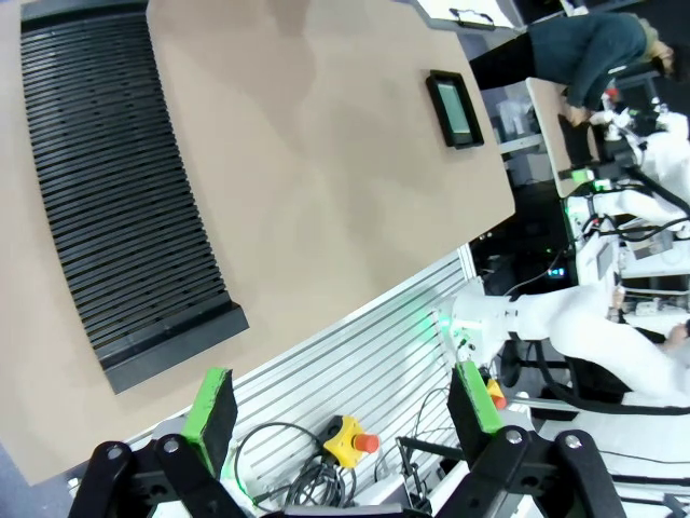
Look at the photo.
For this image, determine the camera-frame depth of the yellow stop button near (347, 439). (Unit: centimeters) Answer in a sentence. The yellow stop button near (347, 439) sits 70.0 cm from the camera.
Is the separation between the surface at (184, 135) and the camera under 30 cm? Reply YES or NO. NO
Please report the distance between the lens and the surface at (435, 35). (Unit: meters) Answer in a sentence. The z-distance from the camera to the surface at (435, 35) is 0.862 m.
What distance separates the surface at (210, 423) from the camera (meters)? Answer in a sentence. Along the camera's viewing axis, the surface at (210, 423) is 0.111 m out.
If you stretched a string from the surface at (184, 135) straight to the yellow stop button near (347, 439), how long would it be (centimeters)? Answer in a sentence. The 3D distance between the surface at (184, 135) and the yellow stop button near (347, 439) comes to 59.7 cm.
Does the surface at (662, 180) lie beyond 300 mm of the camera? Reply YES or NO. YES
